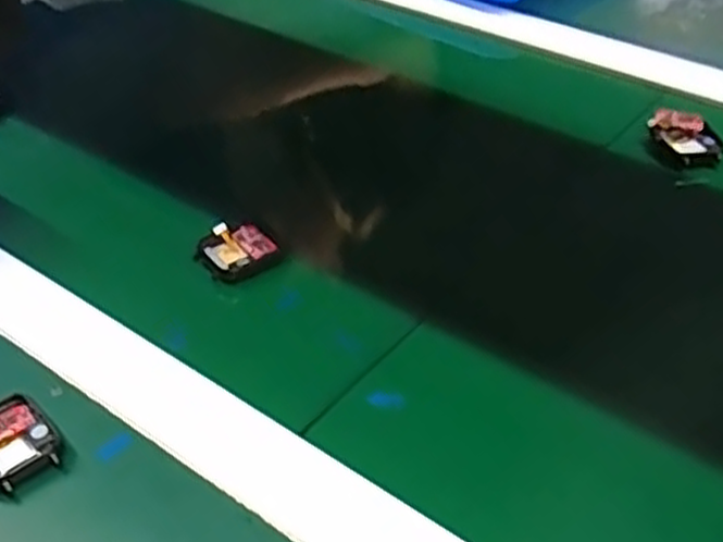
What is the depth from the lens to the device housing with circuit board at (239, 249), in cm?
46.8
